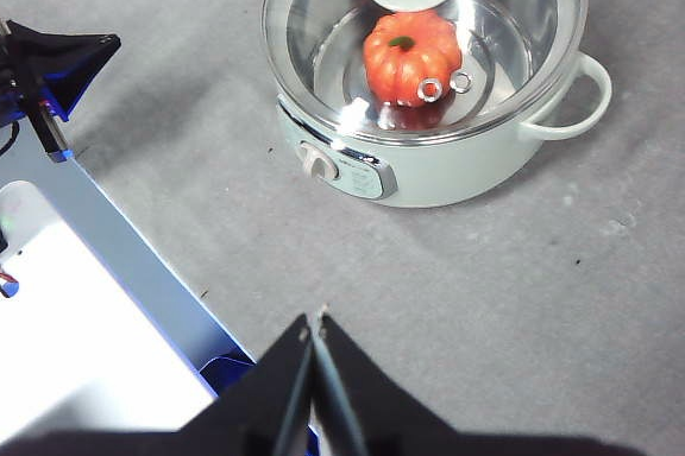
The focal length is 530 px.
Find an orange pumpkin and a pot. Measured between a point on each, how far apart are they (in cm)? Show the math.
Orange pumpkin: pixel (412, 56), depth ≈ 42.7 cm
Pot: pixel (447, 168), depth ≈ 39.6 cm
Offset in the image plane ≈ 9.4 cm
Depth offset = 42.7 − 39.6 = 3.1 cm
Straight-line distance = √(offset in the image plane² + depth offset²) = √(9.4² + 3.1²) = 9.9 cm
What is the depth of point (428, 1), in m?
0.370
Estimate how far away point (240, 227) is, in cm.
51.8
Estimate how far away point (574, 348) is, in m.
0.426
